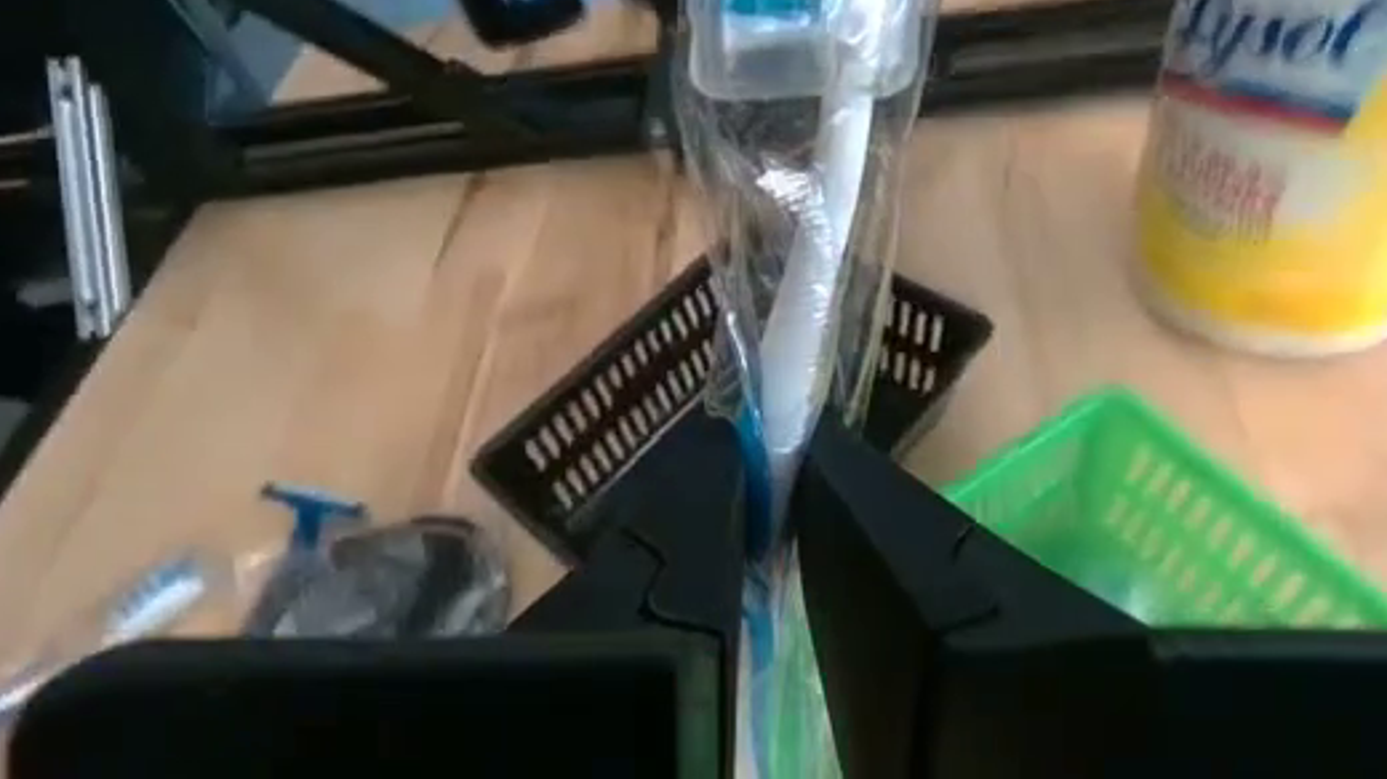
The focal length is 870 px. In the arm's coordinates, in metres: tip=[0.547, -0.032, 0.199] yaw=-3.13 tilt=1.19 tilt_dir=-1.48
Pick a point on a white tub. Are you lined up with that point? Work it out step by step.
White tub: at (1337, 86)
Spot straight below the gripper: (777, 447)
Gap right in the image ≈ 0.169 m
Gap up in the image ≈ 0.162 m
Image right, in the arm's axes = (cos(yaw), sin(yaw)) = (cos(-3.13), sin(-3.13)) = (-1.000, -0.012)
Image up, in the arm's axes = (-sin(yaw), cos(yaw)) = (0.012, -1.000)
Move = gap right × image right + gap up × image up = 0.169 × (-1.000, -0.012) + 0.162 × (0.012, -1.000) = (-0.167, -0.164) m
Target = tip + move = (0.547, -0.032) + (-0.167, -0.164) = (0.380, -0.196) m
Length of the move = √((-0.167)² + (-0.164)²) = 0.234 m
Lined up (within 0.02 m)? 0.234 ≥ 0.02, so no
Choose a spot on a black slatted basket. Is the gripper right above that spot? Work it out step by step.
Black slatted basket: at (684, 385)
Spot straight below the gripper: (777, 447)
Gap right in the image ≈ -0.052 m
Gap up in the image ≈ 0.175 m
Image right, in the arm's axes = (cos(yaw), sin(yaw)) = (cos(-3.13), sin(-3.13)) = (-1.000, -0.012)
Image up, in the arm's axes = (-sin(yaw), cos(yaw)) = (0.012, -1.000)
Move = gap right × image right + gap up × image up = -0.052 × (-1.000, -0.012) + 0.175 × (0.012, -1.000) = (0.054, -0.174) m
Target = tip + move = (0.547, -0.032) + (0.054, -0.174) = (0.601, -0.206) m
Length of the move = √(0.054² + (-0.174)²) = 0.182 m
Lined up (within 0.02 m)? 0.182 ≥ 0.02, so no
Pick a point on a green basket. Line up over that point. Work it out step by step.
Green basket: at (1132, 518)
Spot straight below the gripper: (777, 447)
Gap right in the image ≈ 0.098 m
Gap up in the image ≈ 0.089 m, after correcting for the viewing angle (in raw pixels, the point is below the landing spot)
Image right, in the arm's axes = (cos(yaw), sin(yaw)) = (cos(-3.13), sin(-3.13)) = (-1.000, -0.012)
Image up, in the arm's axes = (-sin(yaw), cos(yaw)) = (0.012, -1.000)
Move = gap right × image right + gap up × image up = 0.098 × (-1.000, -0.012) + 0.089 × (0.012, -1.000) = (-0.097, -0.090) m
Target = tip + move = (0.547, -0.032) + (-0.097, -0.090) = (0.450, -0.122) m
Length of the move = √((-0.097)² + (-0.090)²) = 0.132 m
Lined up to begin with (within 0.02 m)? 0.132 ≥ 0.02, so no
